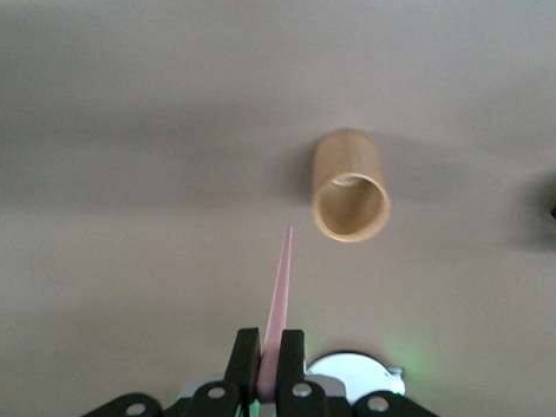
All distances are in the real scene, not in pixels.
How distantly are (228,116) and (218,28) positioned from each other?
10.4 centimetres

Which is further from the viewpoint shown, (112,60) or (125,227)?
(125,227)

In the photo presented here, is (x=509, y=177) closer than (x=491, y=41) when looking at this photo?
No

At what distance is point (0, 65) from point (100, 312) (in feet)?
1.33

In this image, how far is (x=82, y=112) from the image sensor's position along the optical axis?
57.4 centimetres

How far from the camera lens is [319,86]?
0.53 m

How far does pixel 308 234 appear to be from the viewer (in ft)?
2.12

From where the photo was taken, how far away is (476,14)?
0.47m

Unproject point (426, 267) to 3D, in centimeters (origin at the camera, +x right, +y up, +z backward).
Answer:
(21.6, -8.6, -65.8)

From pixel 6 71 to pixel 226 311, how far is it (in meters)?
0.45

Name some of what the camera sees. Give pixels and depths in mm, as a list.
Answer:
- tan cup [351,190]: 551 mm
- chopstick [276,301]: 194 mm

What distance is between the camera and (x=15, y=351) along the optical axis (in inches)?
33.07

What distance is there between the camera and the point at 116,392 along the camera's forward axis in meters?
0.88

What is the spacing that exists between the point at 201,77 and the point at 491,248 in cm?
45.4

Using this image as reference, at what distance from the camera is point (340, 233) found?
0.49 m

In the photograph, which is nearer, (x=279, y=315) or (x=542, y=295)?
(x=279, y=315)

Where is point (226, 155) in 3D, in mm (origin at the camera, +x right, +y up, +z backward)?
(-66, 69, -588)

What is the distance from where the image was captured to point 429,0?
46.4 centimetres
